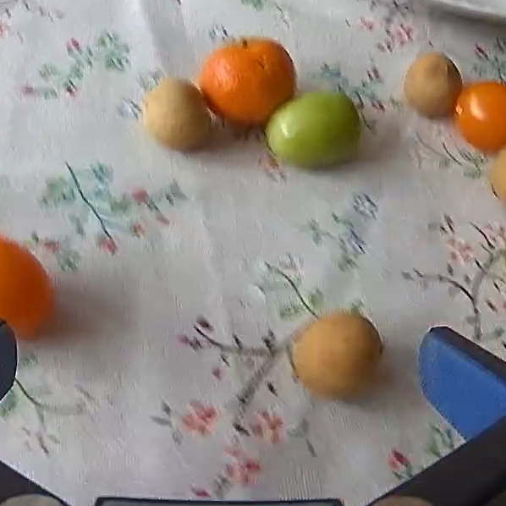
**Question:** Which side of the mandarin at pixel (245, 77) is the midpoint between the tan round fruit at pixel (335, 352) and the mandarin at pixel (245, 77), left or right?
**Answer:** Right

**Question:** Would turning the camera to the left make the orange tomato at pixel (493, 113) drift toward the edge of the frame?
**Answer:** Yes

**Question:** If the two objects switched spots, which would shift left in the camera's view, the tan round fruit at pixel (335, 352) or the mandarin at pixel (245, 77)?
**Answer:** The tan round fruit

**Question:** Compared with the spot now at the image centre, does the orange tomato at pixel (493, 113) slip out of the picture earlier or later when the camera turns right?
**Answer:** Later

